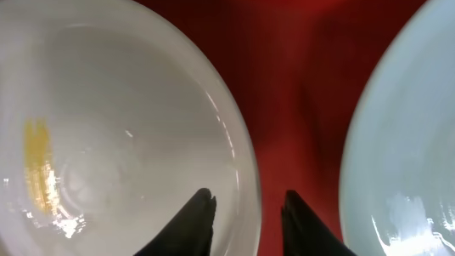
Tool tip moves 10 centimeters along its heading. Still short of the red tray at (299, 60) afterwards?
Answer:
No.
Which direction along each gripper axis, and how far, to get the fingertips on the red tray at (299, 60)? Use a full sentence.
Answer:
The TCP reaches the red tray at (299, 60) after a tool-frame translation of 2.5 centimeters right, 3.5 centimeters up and 5.2 centimeters forward.
